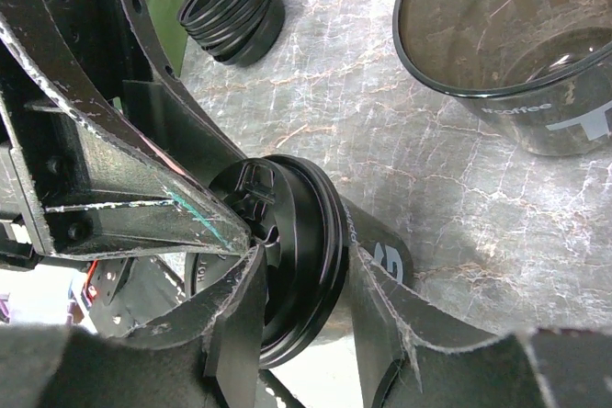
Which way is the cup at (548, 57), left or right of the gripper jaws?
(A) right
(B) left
(A) right
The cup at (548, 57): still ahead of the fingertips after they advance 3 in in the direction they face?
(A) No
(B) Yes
(B) Yes
